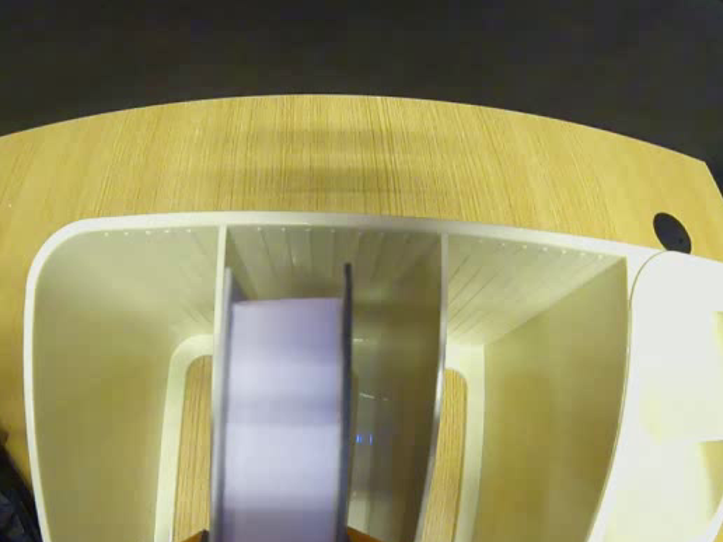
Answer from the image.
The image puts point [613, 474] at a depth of 5.8 inches.
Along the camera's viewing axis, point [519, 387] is 10.2 inches out.
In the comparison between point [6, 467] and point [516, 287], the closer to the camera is point [516, 287].
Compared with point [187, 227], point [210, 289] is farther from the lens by 2.4 inches.
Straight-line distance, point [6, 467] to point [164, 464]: 5.9 inches.
